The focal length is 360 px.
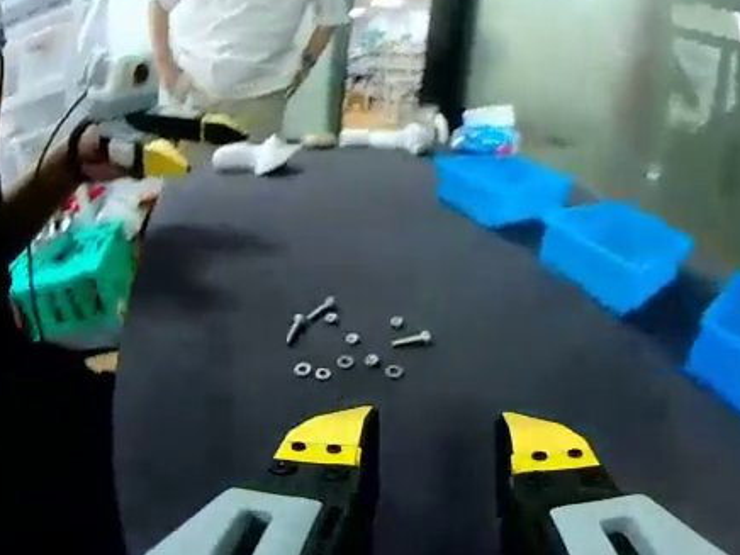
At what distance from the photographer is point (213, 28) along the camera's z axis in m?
0.794

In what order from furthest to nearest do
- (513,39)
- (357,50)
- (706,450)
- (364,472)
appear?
(357,50)
(513,39)
(706,450)
(364,472)

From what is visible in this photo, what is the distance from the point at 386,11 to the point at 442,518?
1744 mm

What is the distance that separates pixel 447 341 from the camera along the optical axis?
234 millimetres

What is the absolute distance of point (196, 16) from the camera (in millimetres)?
755

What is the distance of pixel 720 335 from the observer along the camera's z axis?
0.155 metres

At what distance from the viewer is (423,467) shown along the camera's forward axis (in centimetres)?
15.7

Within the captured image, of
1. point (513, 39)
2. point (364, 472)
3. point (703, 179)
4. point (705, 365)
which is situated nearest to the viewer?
point (364, 472)

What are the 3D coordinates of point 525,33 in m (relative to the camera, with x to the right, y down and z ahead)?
(0.315, -0.531, 0.591)

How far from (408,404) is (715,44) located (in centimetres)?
62.7

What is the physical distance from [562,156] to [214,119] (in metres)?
0.623

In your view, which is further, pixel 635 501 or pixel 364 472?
pixel 364 472

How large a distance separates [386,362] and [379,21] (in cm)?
166.4

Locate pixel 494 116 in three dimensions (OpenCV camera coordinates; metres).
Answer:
(0.247, -0.330, 0.647)

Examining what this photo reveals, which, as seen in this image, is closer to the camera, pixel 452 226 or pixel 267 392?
pixel 267 392

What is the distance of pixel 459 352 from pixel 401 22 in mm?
1574

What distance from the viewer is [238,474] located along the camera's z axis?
149 millimetres

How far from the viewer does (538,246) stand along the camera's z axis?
0.356m

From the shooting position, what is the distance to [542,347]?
0.228 meters

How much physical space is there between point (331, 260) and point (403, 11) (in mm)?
1465

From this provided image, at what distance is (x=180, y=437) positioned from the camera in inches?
6.34

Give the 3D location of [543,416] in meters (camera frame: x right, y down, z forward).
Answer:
(0.095, 0.083, 0.178)

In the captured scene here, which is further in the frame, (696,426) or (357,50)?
(357,50)
